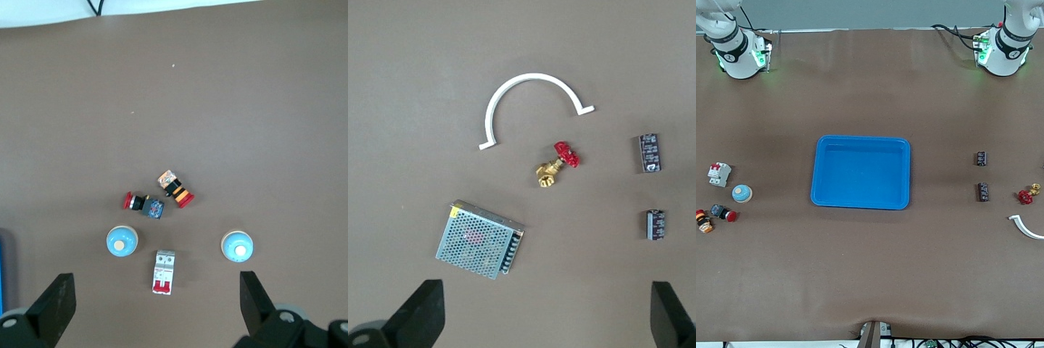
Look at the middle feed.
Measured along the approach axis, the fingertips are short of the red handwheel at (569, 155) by 40.3 centimeters.
